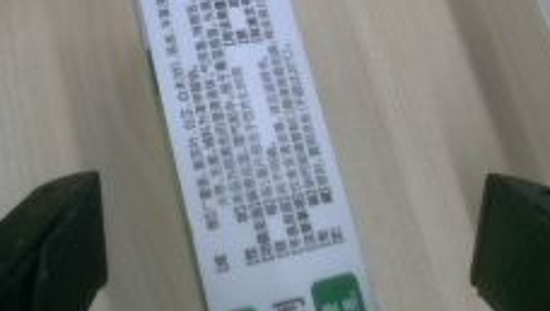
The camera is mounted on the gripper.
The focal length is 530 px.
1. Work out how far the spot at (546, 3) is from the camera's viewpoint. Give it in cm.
21.3cm
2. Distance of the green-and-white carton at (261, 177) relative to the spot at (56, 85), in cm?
12.3cm
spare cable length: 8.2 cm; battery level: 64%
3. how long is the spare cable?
8.2 cm
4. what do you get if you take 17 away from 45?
it's 28
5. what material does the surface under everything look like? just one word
wood
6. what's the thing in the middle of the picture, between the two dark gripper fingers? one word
box
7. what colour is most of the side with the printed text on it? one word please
white
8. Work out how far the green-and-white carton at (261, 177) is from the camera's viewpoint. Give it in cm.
8.6cm
